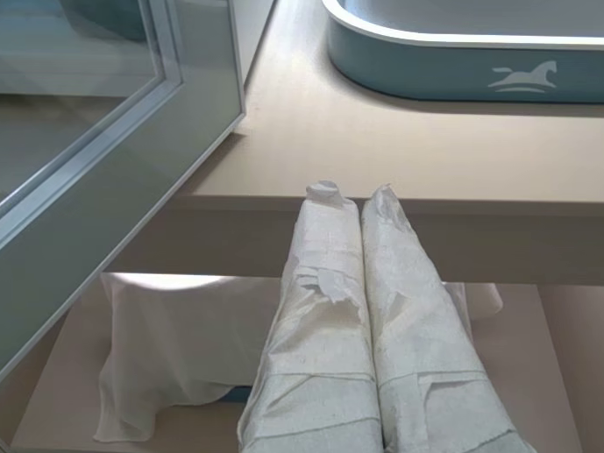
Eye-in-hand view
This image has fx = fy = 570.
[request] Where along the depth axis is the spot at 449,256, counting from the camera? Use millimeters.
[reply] 461 mm.
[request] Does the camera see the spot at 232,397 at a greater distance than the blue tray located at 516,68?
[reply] Yep.
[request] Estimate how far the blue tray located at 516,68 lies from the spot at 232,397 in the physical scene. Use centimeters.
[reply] 58.9 cm.
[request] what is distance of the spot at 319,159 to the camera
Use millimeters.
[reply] 458 mm.
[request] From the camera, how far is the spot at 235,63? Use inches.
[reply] 17.8 in.
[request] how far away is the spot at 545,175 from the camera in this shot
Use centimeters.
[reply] 43.5 cm.
